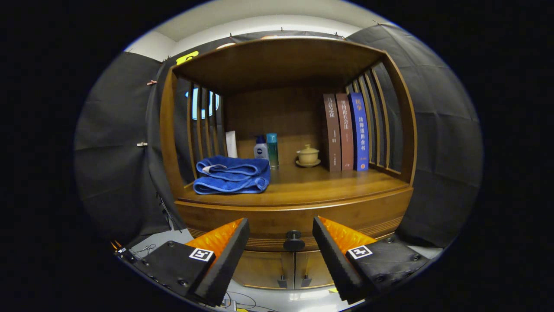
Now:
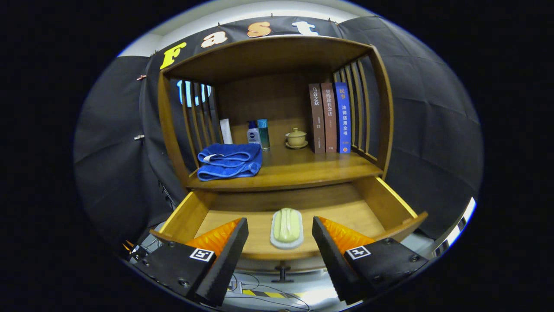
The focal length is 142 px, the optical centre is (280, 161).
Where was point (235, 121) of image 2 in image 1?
[242, 136]
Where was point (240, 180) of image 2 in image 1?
[244, 196]
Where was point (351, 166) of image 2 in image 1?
[370, 182]
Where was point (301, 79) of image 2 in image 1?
[313, 93]
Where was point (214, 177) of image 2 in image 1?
[212, 190]
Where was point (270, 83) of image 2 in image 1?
[281, 96]
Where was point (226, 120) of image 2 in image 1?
[232, 133]
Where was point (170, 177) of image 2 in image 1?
[169, 191]
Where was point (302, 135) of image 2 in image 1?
[314, 152]
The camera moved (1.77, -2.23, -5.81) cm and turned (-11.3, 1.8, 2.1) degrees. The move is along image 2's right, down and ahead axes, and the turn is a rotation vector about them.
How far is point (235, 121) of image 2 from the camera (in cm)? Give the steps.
In image 1: (242, 136)
Lens distortion: too large to triangulate
Depth ≈ 58.8 cm
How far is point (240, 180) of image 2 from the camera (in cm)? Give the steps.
In image 1: (244, 196)
Lens distortion: too large to triangulate
Depth ≈ 34.2 cm
